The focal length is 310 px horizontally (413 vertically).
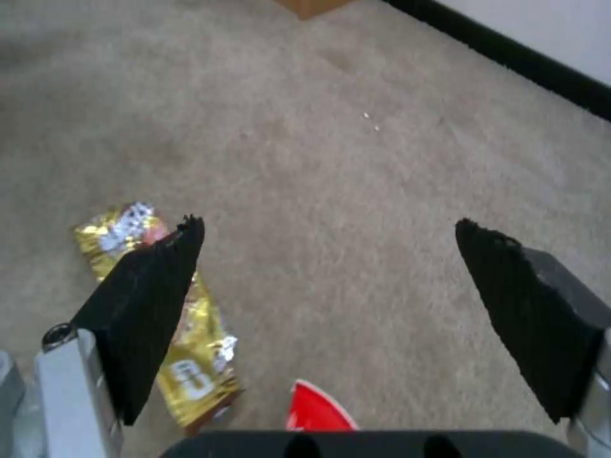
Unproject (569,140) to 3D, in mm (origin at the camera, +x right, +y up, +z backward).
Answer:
(544, 141, -642)

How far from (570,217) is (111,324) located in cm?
62.2

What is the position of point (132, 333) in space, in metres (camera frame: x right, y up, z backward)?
(-0.046, -0.020, -0.081)

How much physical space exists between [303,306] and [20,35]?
53.7cm

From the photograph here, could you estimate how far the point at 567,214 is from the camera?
49.1cm

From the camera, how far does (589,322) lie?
71 millimetres

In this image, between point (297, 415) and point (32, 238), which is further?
point (32, 238)

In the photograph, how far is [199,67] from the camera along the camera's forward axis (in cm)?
51.7

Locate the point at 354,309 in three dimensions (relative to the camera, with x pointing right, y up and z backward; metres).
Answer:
(0.049, -0.060, -0.319)

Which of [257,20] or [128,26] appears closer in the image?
[128,26]

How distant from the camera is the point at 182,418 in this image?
0.210 metres

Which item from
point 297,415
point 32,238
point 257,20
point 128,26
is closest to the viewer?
point 297,415

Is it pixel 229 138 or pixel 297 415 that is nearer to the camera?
pixel 297 415

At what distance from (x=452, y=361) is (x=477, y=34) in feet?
2.492

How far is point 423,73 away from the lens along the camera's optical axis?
2.250ft

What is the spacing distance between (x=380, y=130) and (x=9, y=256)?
48.0 centimetres

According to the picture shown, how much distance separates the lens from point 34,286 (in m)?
0.267

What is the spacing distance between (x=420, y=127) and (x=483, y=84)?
28.7 cm

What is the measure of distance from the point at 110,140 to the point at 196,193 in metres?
0.127

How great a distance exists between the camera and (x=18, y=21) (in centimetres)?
48.5

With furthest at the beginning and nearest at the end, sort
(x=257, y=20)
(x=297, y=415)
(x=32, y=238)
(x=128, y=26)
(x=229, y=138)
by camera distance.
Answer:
(x=257, y=20), (x=128, y=26), (x=229, y=138), (x=32, y=238), (x=297, y=415)

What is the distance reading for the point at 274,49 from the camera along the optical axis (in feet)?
1.991

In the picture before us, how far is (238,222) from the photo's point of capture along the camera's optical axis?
0.351 metres
